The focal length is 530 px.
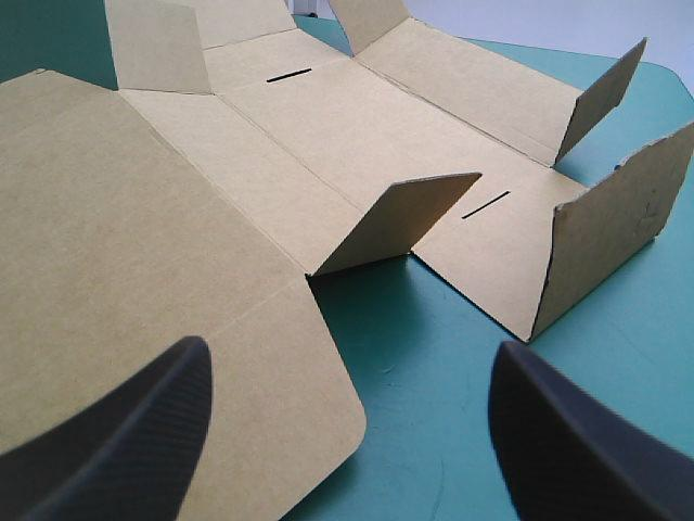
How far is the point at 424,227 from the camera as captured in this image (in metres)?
0.35

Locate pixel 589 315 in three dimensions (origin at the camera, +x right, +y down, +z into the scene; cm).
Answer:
(16.4, 5.4, 36.3)

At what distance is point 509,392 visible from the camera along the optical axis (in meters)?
0.11

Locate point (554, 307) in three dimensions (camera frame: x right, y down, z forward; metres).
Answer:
(0.134, 0.046, 0.344)

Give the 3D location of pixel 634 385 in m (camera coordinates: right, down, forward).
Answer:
(0.173, 0.090, 0.324)

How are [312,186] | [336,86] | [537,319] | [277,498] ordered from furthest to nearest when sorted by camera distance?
1. [336,86]
2. [312,186]
3. [537,319]
4. [277,498]

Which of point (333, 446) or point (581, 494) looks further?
point (333, 446)

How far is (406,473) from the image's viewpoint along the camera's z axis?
270 mm

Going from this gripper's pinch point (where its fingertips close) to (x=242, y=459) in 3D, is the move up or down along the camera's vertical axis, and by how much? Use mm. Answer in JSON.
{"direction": "down", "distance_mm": 77}

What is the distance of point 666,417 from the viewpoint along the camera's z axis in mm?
310

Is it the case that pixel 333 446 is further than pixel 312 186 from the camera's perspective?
No

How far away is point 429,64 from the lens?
2.022ft

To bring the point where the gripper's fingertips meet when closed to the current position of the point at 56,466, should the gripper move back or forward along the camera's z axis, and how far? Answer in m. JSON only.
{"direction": "back", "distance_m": 0.052}

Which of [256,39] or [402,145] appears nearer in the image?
[402,145]

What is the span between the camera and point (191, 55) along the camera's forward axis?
0.49 meters

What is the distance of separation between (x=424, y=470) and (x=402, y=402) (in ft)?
0.13

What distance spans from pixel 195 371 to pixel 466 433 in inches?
8.67

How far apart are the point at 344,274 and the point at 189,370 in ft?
0.88

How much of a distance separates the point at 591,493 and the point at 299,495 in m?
0.20

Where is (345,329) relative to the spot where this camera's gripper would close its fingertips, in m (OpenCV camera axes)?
(-0.001, 0.027, 0.213)

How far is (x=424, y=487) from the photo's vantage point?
0.27 meters

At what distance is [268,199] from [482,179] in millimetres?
188

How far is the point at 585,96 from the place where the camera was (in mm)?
417

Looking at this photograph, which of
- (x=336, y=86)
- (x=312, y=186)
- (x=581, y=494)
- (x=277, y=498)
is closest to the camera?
(x=581, y=494)

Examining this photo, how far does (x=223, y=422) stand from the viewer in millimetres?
273

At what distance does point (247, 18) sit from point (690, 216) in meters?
0.51

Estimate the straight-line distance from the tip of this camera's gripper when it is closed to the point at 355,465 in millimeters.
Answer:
170
